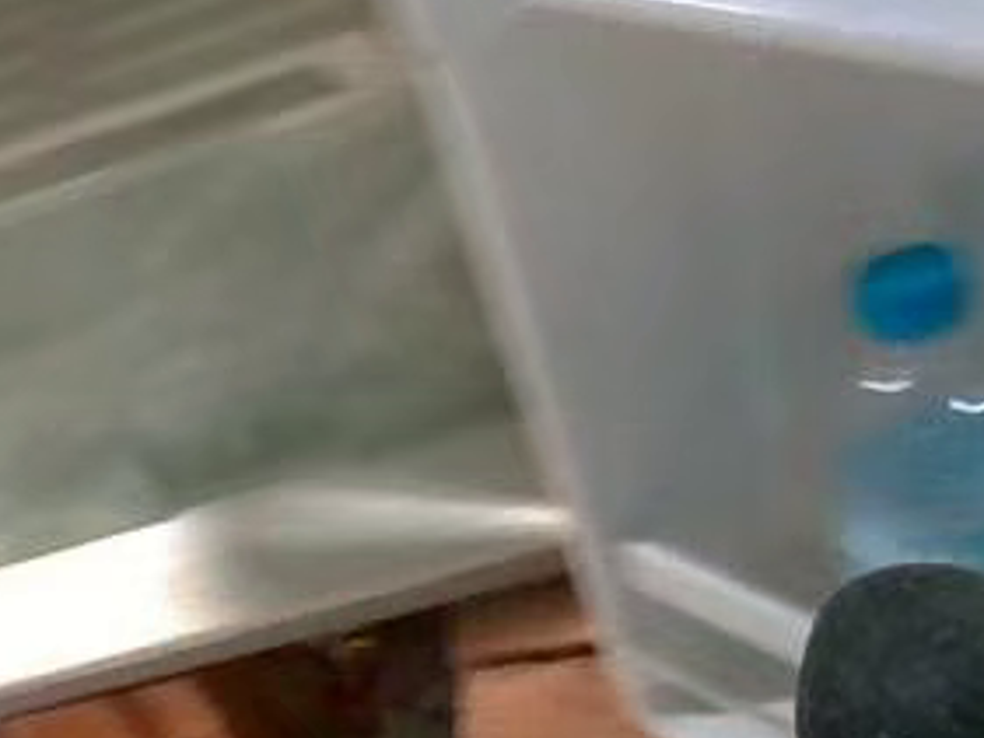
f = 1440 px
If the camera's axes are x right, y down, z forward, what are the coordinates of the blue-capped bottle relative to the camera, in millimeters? 188, -20, 399
